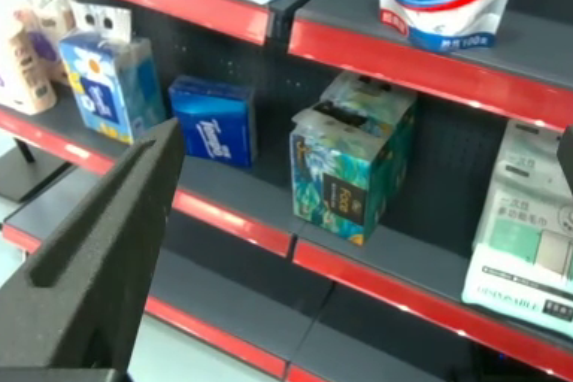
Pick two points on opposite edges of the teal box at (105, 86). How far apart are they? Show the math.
Real size: about 15.3 cm
Edge pixels: (74, 96), (154, 71)
Size in the image = sqrt((154 - 74)^2 + (96 - 71)^2) = 84 px
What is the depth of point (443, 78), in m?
0.496
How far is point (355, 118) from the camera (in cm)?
73.2
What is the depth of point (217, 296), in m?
1.077
